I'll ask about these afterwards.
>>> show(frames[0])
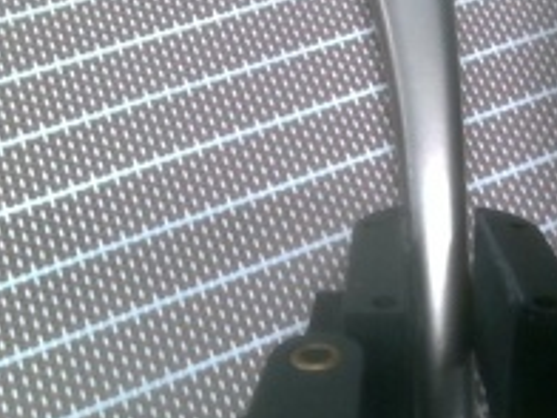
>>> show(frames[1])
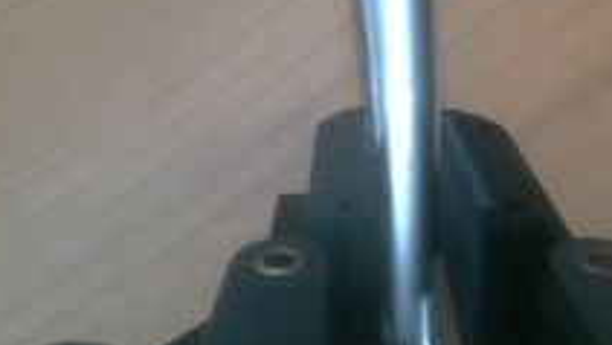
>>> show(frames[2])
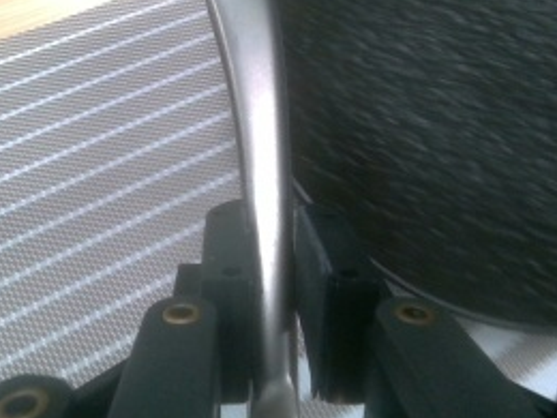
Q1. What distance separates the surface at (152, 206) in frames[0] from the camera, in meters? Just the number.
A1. 0.115

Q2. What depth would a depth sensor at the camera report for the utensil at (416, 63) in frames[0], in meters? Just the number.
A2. 0.101

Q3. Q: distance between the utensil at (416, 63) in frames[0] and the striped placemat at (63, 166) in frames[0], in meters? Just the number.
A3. 0.065

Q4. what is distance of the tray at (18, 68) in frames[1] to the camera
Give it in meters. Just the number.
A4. 0.115

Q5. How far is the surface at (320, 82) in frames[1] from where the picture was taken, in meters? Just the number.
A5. 0.117

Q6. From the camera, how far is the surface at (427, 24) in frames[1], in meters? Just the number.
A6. 0.108

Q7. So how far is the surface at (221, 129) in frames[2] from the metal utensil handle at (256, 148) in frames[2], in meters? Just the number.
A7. 0.095

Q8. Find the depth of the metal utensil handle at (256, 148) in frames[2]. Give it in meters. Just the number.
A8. 0.098

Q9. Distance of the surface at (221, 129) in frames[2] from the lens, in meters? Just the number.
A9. 0.189

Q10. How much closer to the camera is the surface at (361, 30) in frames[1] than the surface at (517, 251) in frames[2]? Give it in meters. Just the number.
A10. 0.068

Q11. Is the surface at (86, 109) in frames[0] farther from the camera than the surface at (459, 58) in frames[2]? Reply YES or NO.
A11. NO

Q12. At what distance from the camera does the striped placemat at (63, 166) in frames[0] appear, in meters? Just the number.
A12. 0.118

